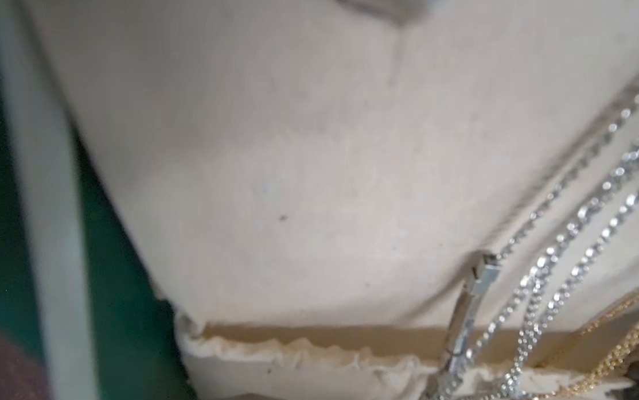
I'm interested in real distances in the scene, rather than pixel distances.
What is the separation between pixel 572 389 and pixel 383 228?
3.26 inches

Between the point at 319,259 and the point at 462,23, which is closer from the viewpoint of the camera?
the point at 462,23

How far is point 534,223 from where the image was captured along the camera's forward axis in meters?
0.064

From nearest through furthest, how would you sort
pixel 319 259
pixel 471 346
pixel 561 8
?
pixel 561 8 < pixel 319 259 < pixel 471 346

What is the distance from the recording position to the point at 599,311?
8.8cm

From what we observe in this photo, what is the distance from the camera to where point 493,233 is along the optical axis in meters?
0.065

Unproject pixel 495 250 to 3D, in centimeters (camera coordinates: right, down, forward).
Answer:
(3.4, 0.9, 6.9)

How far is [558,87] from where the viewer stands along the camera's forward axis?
4.7 cm

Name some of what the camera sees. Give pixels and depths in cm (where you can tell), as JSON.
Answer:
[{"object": "gathered pocket", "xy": [303, 367]}, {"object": "silver chain", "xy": [469, 307]}, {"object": "raised lid", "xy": [267, 146], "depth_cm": 5.4}]

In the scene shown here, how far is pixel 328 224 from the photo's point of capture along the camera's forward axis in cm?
6.2

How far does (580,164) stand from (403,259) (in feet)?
0.108

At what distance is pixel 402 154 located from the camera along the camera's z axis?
0.053 metres

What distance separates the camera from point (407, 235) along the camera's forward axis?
0.064 meters

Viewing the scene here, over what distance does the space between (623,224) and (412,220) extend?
1.81 inches

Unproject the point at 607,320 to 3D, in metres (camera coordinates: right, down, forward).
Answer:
(0.080, 0.031, 0.091)

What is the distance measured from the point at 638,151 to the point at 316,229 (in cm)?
5.3

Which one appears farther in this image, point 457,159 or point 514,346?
point 514,346

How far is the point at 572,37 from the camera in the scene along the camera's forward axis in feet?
0.143
